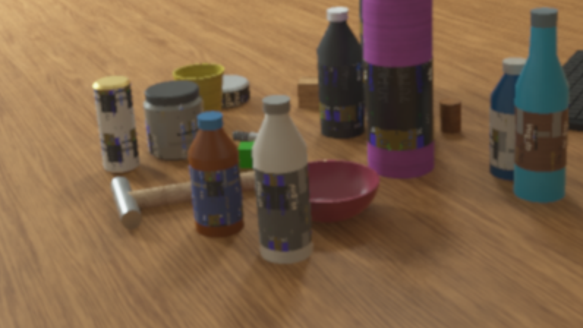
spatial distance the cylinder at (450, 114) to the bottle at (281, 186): 0.45 m.
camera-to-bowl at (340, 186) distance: 1.23 m.
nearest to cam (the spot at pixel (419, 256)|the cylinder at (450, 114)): The spot at pixel (419, 256).
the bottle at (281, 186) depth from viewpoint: 1.04 m.
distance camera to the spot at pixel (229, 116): 1.54 m.
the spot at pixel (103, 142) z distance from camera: 1.33 m.
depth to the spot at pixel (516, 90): 1.17 m.
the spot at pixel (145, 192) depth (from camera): 1.22 m.
